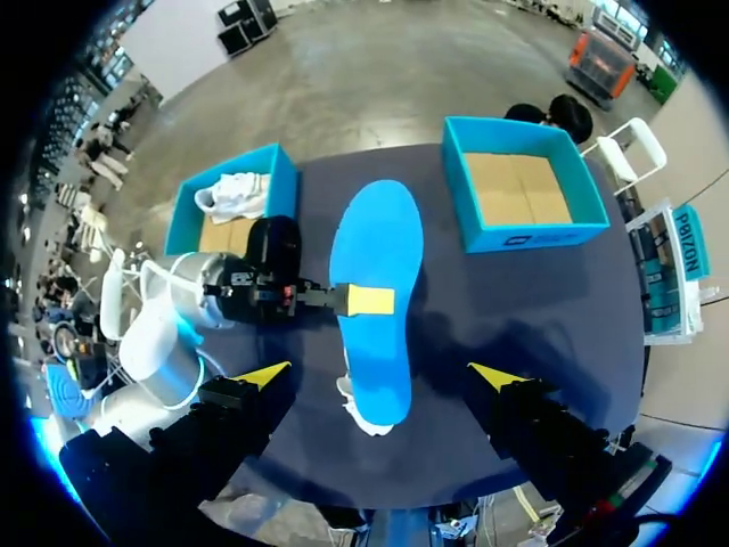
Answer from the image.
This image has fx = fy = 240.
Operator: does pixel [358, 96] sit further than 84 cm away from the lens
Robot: Yes.
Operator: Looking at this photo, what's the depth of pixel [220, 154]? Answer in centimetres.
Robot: 173.4 cm.
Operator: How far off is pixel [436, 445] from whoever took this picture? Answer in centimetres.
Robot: 44.3 cm.
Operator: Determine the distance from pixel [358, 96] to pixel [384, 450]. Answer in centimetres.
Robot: 239.4 cm.
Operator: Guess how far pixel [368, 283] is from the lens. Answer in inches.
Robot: 8.5 in.
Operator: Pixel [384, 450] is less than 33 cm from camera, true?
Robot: No.
